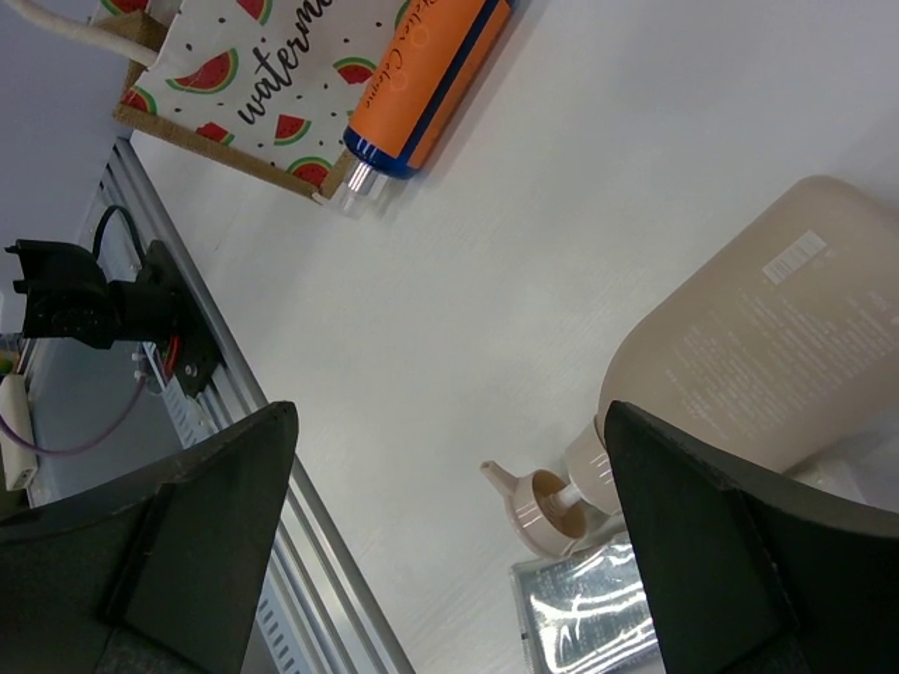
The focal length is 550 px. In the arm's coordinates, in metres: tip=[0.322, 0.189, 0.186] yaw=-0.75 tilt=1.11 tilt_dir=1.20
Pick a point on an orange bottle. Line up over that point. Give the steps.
Orange bottle: at (429, 77)
Going straight down, the gripper lands at: (651, 407)
Offset right in the image: about -0.116 m
Offset up in the image: about 0.209 m
Image right, in the arm's axes = (cos(yaw), sin(yaw)) = (cos(-0.75), sin(-0.75)) = (0.732, -0.682)
Image up, in the arm's axes = (-sin(yaw), cos(yaw)) = (0.682, 0.732)
Move = offset right * image right + offset up * image up = -0.116 * (0.732, -0.682) + 0.209 * (0.682, 0.732) = (0.058, 0.232) m
Target = tip + move = (0.322, 0.189) + (0.058, 0.232) = (0.380, 0.421) m
Length of the move = sqrt(0.058^2 + 0.232^2) = 0.239 m
Lined up to begin with (within 0.02 m)? 0.239 >= 0.02, so no
